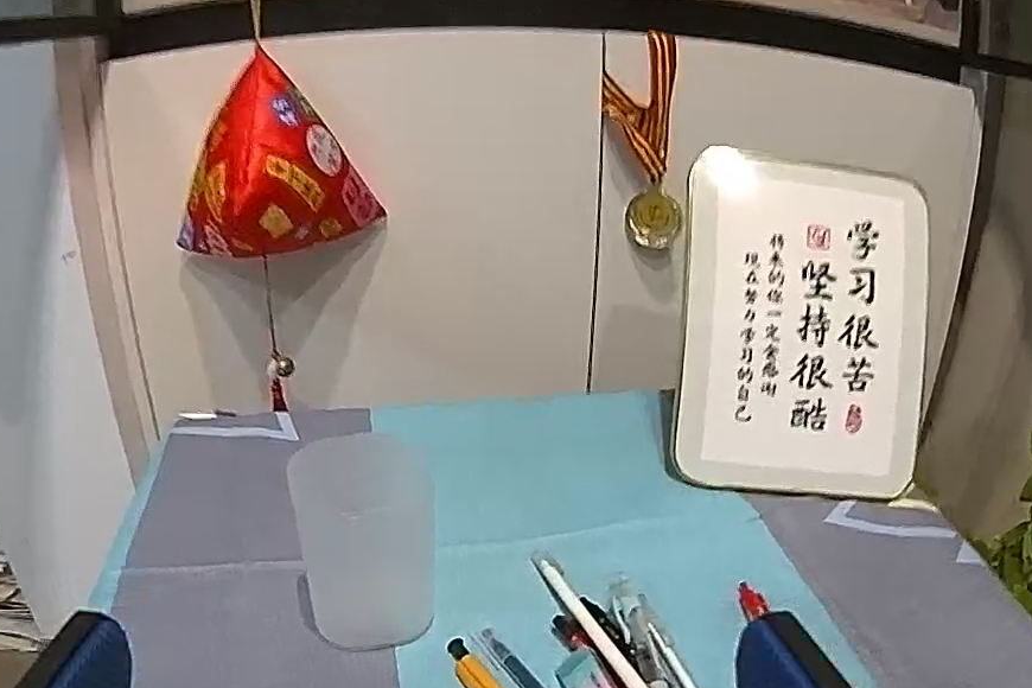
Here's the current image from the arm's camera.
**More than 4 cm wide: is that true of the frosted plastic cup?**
Yes

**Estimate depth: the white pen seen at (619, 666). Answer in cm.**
About 33.2 cm from the camera.

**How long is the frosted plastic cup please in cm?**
Looks like 11.3 cm.

